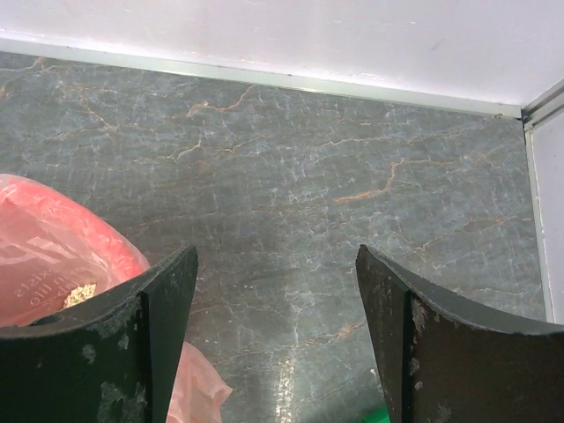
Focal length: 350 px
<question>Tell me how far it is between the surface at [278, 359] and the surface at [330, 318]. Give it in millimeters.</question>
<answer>78 mm</answer>
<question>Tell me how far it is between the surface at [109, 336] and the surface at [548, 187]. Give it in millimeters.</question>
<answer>633 mm</answer>
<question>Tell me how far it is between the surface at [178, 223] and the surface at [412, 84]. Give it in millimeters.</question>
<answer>404 mm</answer>
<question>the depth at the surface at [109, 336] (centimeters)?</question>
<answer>7.4 cm</answer>
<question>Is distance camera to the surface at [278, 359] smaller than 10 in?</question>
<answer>No</answer>
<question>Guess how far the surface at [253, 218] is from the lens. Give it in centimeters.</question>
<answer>45.0 cm</answer>
